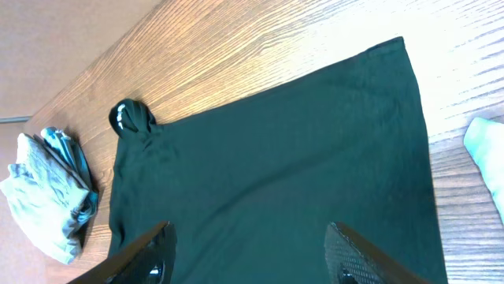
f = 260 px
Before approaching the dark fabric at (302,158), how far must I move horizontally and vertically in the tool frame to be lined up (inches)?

2.6 inches to the right and 3.4 inches down.

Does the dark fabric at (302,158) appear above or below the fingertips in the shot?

Above.

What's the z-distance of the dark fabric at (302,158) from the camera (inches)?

Around 12.9 inches.

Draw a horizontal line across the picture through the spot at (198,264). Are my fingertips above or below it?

Above.

